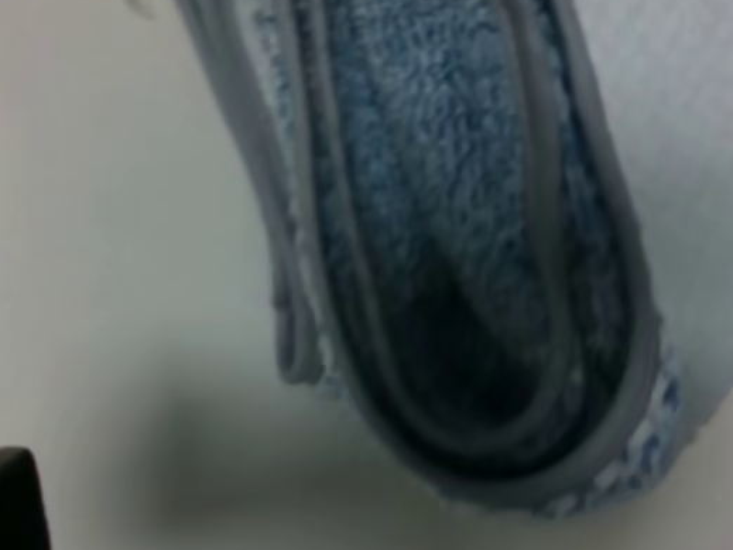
Question: I want to know how far pixel (197,126) is from the camera. In millimetres, please.
Answer: 226 millimetres

Question: What is the distance between the camera and pixel (72,27) in millimetres?
Answer: 213 millimetres

Question: Find the towel. Give the pixel, then the depth in millimetres. (Use "not visible" if it's out of view.)
Answer: (530,427), 173 millimetres

